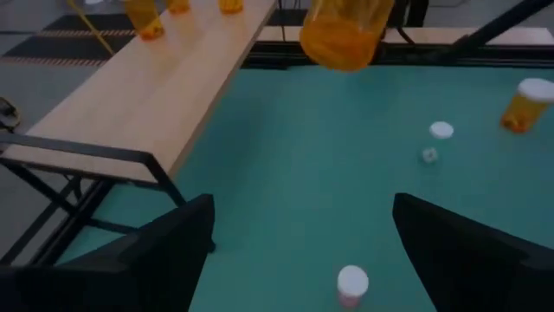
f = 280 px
Input: what's the forward distance to the bottle at (347, 35) from the fingertips along the approach axis
A. 2.6cm
B. 4.5cm
C. 1.5cm
Output: B
Input: The bottle at (347, 35): lateral and vertical shift needed to align the TCP?
A. right by 2.1cm, then up by 6.5cm
B. left by 2.1cm, then up by 6.5cm
C. left by 2.1cm, then down by 6.5cm
D. right by 2.1cm, then down by 6.5cm
Output: A
